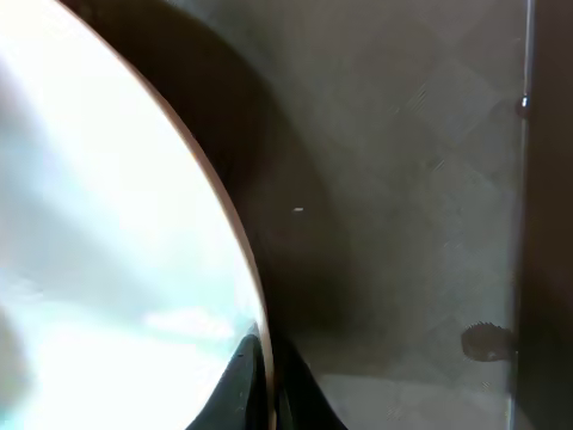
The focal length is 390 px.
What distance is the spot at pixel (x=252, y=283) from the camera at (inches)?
Its depth is about 3.5 in.

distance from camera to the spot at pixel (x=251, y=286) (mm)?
Depth: 90 mm.

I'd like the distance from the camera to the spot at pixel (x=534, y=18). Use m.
About 0.066 m.

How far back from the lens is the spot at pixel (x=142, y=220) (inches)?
Estimated at 3.7 in.

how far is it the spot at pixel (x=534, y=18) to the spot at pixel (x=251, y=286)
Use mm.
About 74 mm, straight-line.

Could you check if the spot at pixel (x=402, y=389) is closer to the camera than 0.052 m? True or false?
false

